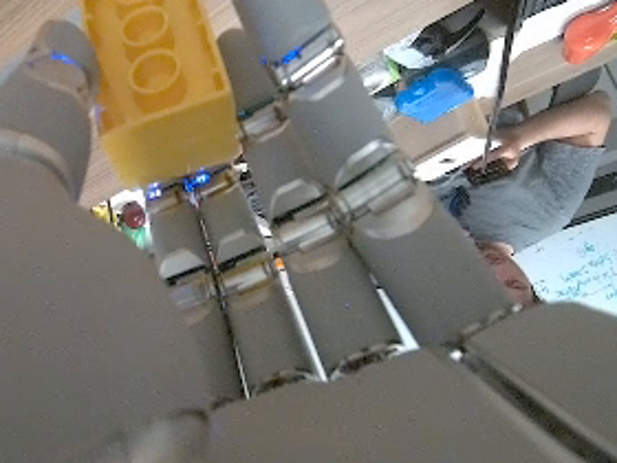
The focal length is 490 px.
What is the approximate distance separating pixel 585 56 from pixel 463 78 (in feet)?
0.99

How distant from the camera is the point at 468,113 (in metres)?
1.01

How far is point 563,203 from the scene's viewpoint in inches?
60.89

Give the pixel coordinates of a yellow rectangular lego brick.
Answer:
(155, 54)

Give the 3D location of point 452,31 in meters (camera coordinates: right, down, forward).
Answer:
(0.181, -0.249, 0.776)

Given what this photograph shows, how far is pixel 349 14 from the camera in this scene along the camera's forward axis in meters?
0.47

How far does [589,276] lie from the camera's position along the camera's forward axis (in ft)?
6.17

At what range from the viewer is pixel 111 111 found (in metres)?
0.11

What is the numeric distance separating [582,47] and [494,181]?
51.7 centimetres

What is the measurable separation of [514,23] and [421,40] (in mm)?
112

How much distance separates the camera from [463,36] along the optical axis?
792 mm

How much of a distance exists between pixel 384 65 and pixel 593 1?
47.0 cm

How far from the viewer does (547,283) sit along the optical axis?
190.4 cm

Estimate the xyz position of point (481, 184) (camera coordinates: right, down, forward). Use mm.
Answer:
(430, -110, 1512)

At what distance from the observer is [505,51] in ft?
2.38
